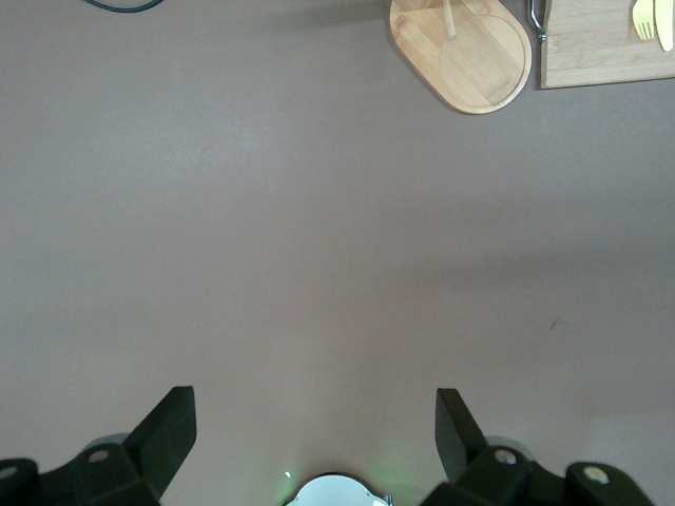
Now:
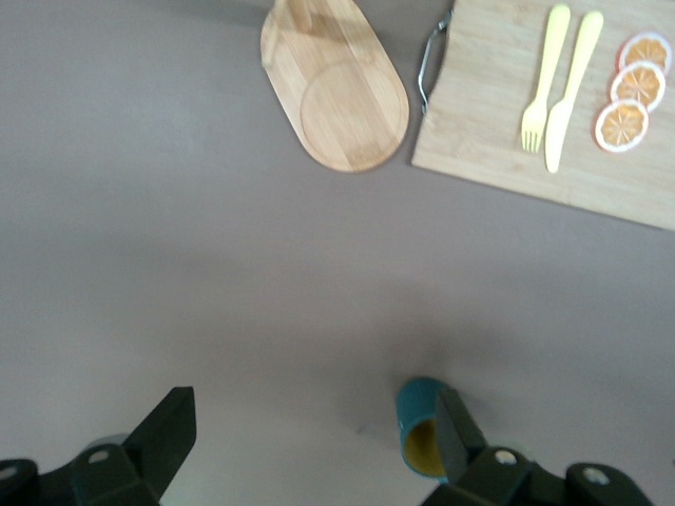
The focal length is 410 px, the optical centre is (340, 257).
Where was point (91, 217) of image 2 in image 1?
[284, 223]
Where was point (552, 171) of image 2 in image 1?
[667, 50]
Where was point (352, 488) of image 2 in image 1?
[559, 376]
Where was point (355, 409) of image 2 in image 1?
[545, 309]
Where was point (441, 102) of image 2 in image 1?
[557, 26]
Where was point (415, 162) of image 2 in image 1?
[546, 84]
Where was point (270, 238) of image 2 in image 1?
[439, 190]
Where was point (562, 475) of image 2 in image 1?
on the gripper
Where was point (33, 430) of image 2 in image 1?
[282, 414]
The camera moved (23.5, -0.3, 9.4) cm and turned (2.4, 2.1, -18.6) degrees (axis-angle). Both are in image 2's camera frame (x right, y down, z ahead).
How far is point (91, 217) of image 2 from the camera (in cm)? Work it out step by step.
Match in image 1: (284, 223)
Lens distortion: small
Without the rotation = (284, 223) rotated by (-2.4, -2.1, 18.6) degrees = (280, 221)
Shift in x = 280 − 91 = 189 px
Pixels from centre = 280 − 340 = -60 px
Depth = (focal length × move right − pixels from centre × move ahead) ÷ shift = (410 × 23.5 − (-60) × 9.4) ÷ 189 = (9635 − (-564)) ÷ 189 = 10199 ÷ 189 = 54.0 cm
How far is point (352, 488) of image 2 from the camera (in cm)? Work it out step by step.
Match in image 1: (559, 376)
Lens distortion: small
Without the rotation = (559, 376) rotated by (-2.4, -2.1, 18.6) degrees = (492, 454)
Shift in x = 492 − 352 = 140 px
Pixels from centre = 492 − 340 = 152 px
Depth = (focal length × move right − pixels from centre × move ahead) ÷ shift = (410 × 23.5 − 152 × 9.4) ÷ 140 = (9635 − 1428.8) ÷ 140 = 8206.2 ÷ 140 = 58.6 cm
